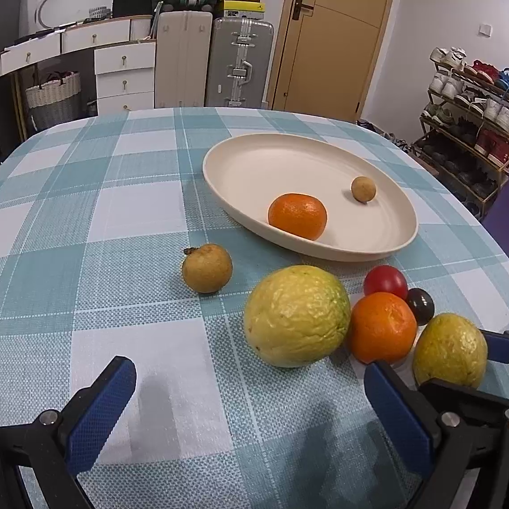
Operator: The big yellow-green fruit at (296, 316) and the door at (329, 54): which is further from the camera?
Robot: the door
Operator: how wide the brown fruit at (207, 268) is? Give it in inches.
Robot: 1.4 inches
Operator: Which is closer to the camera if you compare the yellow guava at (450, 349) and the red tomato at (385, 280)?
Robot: the yellow guava
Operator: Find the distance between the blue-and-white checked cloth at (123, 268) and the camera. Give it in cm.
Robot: 20.5 centimetres
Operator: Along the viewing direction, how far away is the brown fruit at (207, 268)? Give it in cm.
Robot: 18.0 centimetres
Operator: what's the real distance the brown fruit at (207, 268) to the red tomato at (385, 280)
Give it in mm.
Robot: 135 millimetres
